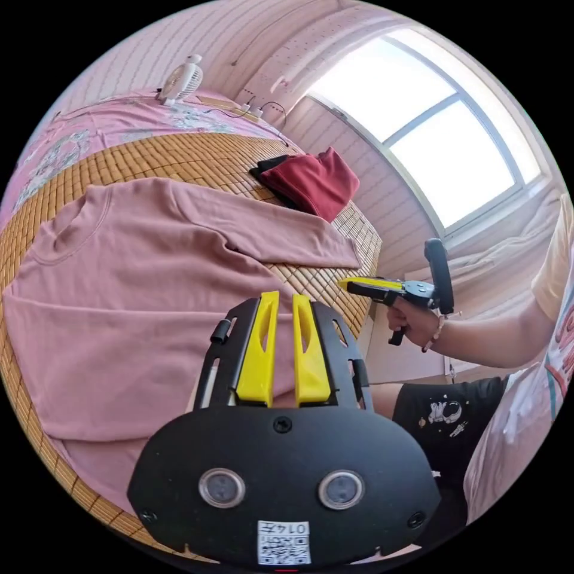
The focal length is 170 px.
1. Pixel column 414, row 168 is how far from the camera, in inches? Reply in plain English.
It's 39 inches away.
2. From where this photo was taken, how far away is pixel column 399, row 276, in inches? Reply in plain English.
Roughly 62 inches from the viewpoint.
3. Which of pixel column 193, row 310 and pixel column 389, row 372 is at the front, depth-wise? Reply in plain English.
Pixel column 193, row 310 is nearer the lens.
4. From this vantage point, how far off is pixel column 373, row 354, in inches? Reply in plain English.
Close to 56 inches.
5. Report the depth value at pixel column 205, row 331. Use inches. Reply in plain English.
Maybe 8 inches.
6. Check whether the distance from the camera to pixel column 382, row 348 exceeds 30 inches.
Yes
